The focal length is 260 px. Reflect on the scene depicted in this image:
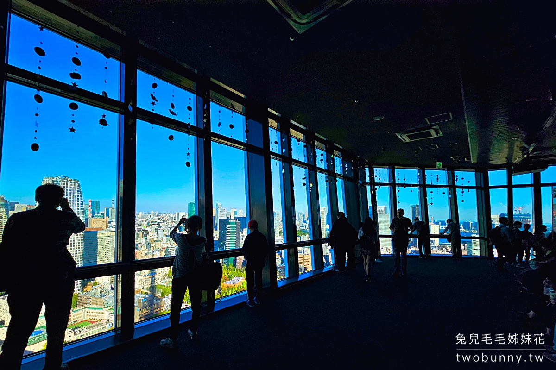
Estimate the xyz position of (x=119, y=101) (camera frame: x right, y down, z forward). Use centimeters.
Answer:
(-199, -105, 332)

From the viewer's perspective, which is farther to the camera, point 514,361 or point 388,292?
point 388,292

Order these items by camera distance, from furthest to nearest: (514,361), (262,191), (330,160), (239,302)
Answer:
(330,160), (262,191), (239,302), (514,361)

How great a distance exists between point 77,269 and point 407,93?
17.7 feet

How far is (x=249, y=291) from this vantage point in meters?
4.27

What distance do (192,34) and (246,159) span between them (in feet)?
7.95

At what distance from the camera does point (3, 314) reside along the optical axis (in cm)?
242

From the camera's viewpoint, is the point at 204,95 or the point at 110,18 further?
the point at 204,95

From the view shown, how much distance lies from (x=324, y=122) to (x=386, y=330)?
176 inches

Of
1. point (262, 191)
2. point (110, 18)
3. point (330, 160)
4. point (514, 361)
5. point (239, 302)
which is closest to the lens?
point (514, 361)

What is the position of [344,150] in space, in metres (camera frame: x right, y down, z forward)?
(2.22, -1.16, 8.84)

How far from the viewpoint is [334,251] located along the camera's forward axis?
271 inches

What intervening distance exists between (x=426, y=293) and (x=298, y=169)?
147 inches

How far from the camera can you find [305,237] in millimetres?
6645

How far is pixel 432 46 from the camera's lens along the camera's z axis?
3.38 meters

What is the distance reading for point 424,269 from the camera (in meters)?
7.43

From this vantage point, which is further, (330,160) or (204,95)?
(330,160)

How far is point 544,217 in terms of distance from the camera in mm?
9945

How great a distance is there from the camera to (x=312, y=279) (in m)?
6.01

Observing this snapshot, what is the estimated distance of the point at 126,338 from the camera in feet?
9.77

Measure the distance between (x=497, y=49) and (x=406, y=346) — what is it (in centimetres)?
354

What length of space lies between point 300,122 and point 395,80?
97.9 inches

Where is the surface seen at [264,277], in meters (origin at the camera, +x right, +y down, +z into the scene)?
(-0.26, 1.79, 5.12)
